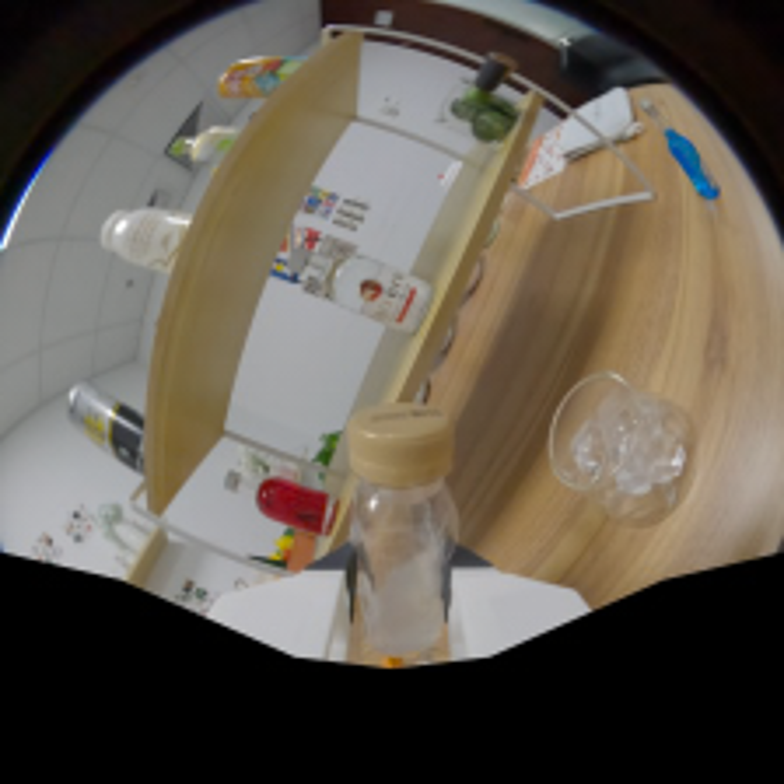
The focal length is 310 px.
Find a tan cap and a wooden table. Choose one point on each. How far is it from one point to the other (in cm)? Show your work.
Tan cap: at (400, 439), depth ≈ 8.3 cm
Wooden table: at (579, 299), depth ≈ 26.9 cm
Offset across the image ≈ 22.6 cm
Depth offset = 26.9 − 8.3 = 18.6 cm
Straight-line distance = √(offset across the image² + depth offset²) = √(22.6² + 18.6²) = 29.3 cm
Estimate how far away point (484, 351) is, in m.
0.452
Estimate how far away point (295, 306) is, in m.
1.893
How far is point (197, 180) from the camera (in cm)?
148.8
